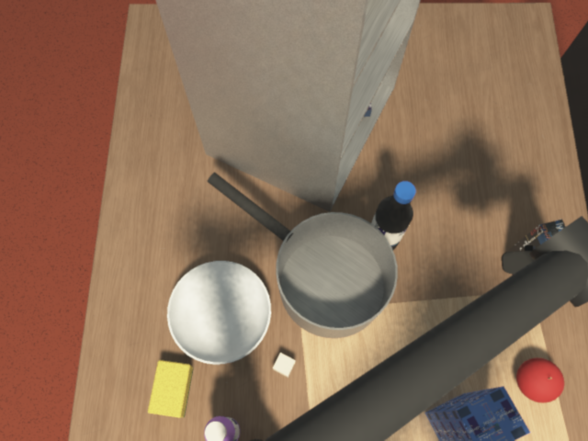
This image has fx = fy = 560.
Please compare the pot at column 327, row 267 and the bottle at column 395, row 213 and say which is nearer to the camera.
Answer: The bottle sits closer.
From where this photo was taken, how far away is the cube at column 284, row 365?
Answer: It's about 0.963m away.
Now determine: the spot at pixel column 188, row 5 or the spot at pixel column 240, row 288, which is farther from the camera?
Answer: I think the spot at pixel column 240, row 288.
Estimate depth: the bowl at column 219, row 312.
Answer: That's 1.019m.
Measure the bottle at column 395, row 213 to the pot at column 327, row 267, straight line.
Answer: It's about 0.201m.
Looking at this photo, would you say the spot at pixel column 367, row 297 is nearer to the camera than the spot at pixel column 344, row 407?
Answer: No
